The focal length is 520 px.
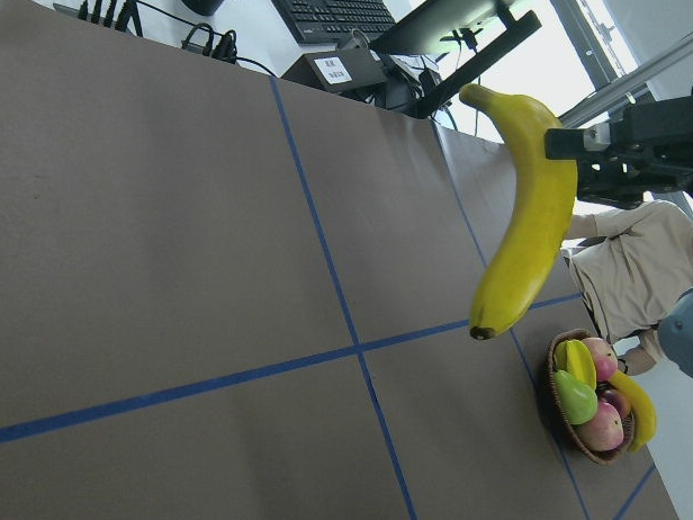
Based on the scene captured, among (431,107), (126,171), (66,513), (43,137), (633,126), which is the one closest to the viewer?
(633,126)

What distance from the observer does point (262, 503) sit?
473mm

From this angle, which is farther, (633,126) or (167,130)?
(167,130)

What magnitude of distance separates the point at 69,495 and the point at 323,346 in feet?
0.97

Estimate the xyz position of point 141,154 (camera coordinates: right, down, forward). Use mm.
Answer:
(-208, -107, 530)

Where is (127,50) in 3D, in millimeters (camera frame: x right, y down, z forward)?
(-239, -229, 571)

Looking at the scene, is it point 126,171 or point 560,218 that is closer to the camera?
point 560,218

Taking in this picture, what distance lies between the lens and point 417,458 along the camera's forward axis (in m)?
0.64

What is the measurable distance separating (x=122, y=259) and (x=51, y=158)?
0.11 m

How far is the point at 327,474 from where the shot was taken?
1.763 ft

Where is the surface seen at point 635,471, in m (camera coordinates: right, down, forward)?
(0.578, 0.423, 1.038)

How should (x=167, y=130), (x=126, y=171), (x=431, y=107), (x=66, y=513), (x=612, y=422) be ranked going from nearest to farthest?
1. (x=66, y=513)
2. (x=126, y=171)
3. (x=167, y=130)
4. (x=612, y=422)
5. (x=431, y=107)

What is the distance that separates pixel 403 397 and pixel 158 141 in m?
0.42

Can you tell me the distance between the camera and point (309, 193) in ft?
2.25

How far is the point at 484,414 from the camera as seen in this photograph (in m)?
0.78

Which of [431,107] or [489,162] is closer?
[431,107]

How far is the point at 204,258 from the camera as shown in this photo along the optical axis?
1.752ft

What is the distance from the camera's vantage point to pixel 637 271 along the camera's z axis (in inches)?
61.59

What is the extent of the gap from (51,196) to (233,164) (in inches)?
8.53

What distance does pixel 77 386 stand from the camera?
1.317 ft

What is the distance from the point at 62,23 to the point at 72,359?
344mm

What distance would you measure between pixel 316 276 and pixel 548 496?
20.62 inches

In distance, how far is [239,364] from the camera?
511 millimetres
